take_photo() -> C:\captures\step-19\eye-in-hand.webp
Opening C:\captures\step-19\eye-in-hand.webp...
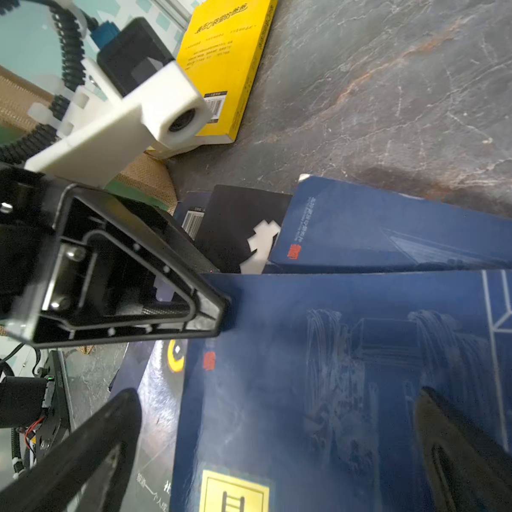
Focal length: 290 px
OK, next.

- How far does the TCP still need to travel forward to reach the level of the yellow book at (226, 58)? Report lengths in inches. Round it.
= 13
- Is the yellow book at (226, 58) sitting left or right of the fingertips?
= left
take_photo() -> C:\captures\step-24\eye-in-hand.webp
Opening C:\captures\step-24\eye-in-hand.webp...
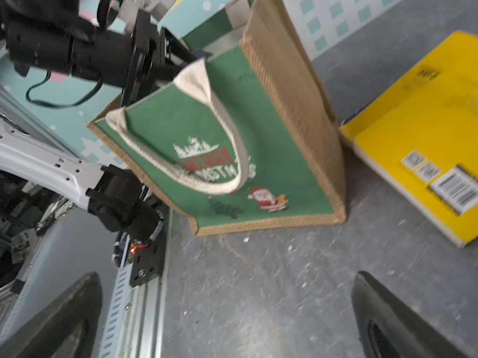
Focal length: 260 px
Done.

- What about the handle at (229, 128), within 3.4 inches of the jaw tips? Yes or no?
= No
